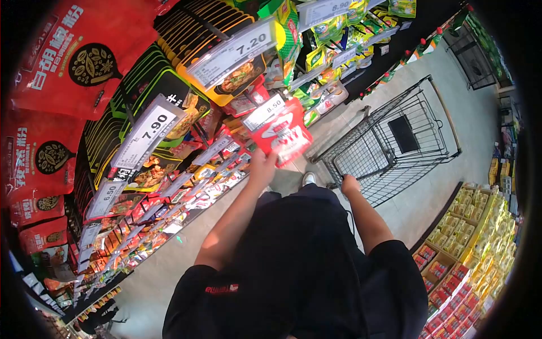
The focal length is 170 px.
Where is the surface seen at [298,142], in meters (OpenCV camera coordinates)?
(0.093, -0.085, 0.454)

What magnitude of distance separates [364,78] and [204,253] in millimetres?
1305

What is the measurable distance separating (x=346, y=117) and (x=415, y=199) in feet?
3.551

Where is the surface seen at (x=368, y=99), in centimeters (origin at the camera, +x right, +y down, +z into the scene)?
(97.9, -69.4, 129.2)

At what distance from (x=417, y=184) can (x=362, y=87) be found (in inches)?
42.11

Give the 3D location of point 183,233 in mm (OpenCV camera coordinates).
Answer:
(-804, 604, 1535)

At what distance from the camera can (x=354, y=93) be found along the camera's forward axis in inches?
44.09

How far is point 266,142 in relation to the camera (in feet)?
1.370

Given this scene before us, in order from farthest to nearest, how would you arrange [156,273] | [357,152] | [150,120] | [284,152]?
[156,273] → [357,152] → [284,152] → [150,120]

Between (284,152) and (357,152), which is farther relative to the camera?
(357,152)

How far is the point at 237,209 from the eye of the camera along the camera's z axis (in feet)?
1.393

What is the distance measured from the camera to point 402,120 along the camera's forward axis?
0.726m

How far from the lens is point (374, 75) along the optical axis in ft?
2.612

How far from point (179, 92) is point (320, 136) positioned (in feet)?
4.361

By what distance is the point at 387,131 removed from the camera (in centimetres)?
88.2

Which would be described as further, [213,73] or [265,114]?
[265,114]

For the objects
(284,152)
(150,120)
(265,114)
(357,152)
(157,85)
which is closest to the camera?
(150,120)

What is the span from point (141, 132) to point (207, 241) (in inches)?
13.31

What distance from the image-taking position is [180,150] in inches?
19.66

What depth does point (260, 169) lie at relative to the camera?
0.434 m

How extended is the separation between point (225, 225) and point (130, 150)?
31.1cm

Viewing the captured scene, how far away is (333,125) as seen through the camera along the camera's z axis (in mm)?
1370

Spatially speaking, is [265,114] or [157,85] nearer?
[157,85]
